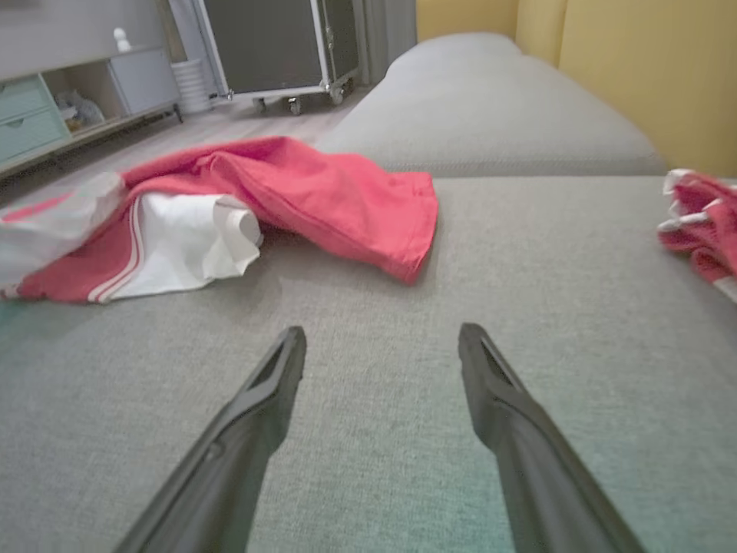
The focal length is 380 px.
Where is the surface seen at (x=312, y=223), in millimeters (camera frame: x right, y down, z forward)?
(-32, -30, 223)

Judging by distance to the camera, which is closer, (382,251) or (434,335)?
(434,335)

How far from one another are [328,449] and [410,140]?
0.53 m

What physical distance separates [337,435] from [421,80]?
97.6 centimetres

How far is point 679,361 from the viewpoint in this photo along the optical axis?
162mm

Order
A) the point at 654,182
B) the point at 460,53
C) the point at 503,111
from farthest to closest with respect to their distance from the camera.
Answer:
the point at 460,53
the point at 503,111
the point at 654,182

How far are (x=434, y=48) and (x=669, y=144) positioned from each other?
5.066ft

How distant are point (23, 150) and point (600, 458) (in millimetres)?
2484

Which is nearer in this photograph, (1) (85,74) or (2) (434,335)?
(2) (434,335)

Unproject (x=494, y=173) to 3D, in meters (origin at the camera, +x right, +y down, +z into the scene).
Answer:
(0.176, -0.144, 0.539)

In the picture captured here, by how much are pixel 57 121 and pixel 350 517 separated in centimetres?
254.3

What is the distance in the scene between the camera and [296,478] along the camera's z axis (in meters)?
0.14

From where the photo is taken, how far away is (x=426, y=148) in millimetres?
569

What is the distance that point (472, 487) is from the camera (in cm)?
13.0

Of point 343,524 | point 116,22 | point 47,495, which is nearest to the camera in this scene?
point 343,524

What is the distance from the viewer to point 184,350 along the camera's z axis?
20.0 centimetres

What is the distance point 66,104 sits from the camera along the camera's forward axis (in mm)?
2209

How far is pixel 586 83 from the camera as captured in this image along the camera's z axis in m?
0.97

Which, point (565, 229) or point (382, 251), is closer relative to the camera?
point (382, 251)

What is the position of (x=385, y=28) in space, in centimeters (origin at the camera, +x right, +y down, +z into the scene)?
(14.0, -200.0, 318.2)

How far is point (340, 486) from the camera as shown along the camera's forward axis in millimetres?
136

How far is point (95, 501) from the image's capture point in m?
0.14

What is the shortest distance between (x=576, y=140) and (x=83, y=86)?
286.9cm
